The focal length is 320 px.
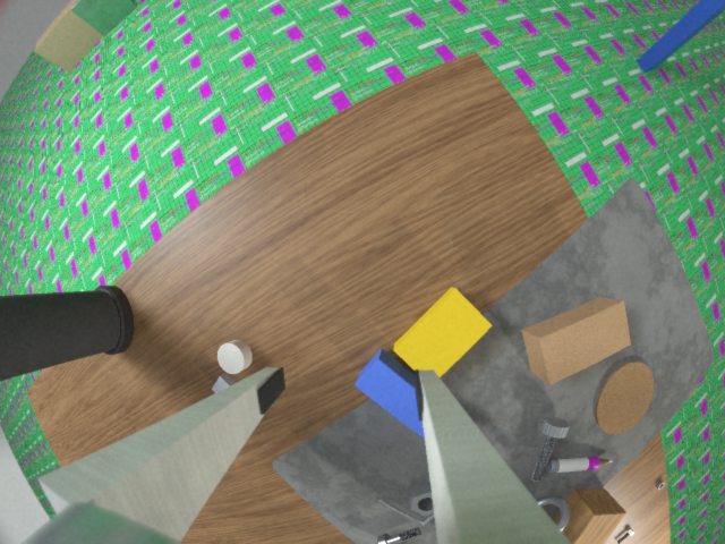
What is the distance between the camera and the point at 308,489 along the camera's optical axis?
0.30 m

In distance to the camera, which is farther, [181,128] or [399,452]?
[181,128]

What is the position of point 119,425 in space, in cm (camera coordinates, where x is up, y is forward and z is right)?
(-22.4, 33.6, -36.6)

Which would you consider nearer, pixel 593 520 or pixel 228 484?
pixel 593 520

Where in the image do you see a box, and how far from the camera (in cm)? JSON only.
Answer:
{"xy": [577, 339], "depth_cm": 22.3}

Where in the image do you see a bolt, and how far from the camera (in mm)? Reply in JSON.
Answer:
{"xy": [553, 432], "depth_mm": 242}

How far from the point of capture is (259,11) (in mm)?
1098

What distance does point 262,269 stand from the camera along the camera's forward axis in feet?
1.00

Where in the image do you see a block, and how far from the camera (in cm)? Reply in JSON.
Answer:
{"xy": [391, 389], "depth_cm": 24.9}

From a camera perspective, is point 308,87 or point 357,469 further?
point 308,87

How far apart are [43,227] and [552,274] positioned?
2.47m

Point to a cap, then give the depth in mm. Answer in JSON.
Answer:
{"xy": [235, 356], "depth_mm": 288}

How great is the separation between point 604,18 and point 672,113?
59.7 cm

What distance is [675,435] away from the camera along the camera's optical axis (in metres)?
0.83

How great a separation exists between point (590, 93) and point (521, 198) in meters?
1.21

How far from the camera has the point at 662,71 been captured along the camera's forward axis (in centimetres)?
84.5

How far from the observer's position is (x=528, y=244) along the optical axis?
0.894 feet

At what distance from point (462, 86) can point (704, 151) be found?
1.72 meters

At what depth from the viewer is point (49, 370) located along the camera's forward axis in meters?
0.36

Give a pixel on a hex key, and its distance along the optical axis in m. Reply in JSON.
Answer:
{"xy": [407, 513], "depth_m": 0.282}

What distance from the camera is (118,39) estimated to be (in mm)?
1242

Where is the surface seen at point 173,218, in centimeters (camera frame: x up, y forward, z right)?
(21.5, 112.2, -76.9)
